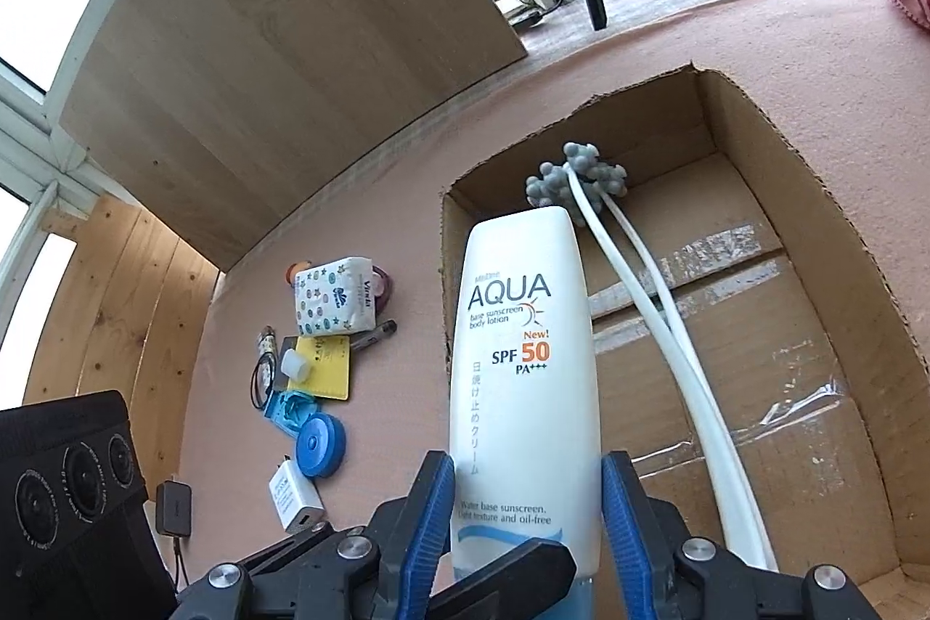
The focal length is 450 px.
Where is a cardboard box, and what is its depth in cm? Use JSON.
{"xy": [795, 324], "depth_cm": 18.2}
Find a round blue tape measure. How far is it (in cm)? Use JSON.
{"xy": [323, 435], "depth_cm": 30.1}
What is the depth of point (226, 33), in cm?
31.3
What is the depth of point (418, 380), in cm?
29.1
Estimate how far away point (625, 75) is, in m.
0.304
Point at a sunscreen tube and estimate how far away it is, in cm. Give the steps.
Position in the image: (524, 396)
Edge pixels: (449, 440), (599, 438)
Apparent size = sqrt((599 - 449)^2 + (440 - 438)^2) = 150 px
Real size ≈ 4.2 cm
Distance from the camera = focal length * real size / apparent size = 450 * 4.2 / 150 = 12.6 cm
